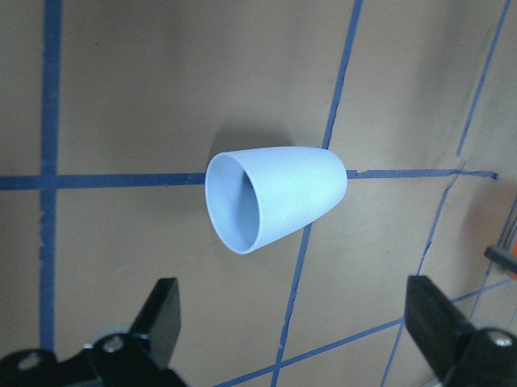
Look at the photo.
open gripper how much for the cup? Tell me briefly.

Probably around 2.9 in.

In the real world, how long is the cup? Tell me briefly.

close to 4.9 in

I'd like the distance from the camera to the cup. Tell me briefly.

It's roughly 10.9 in from the lens.

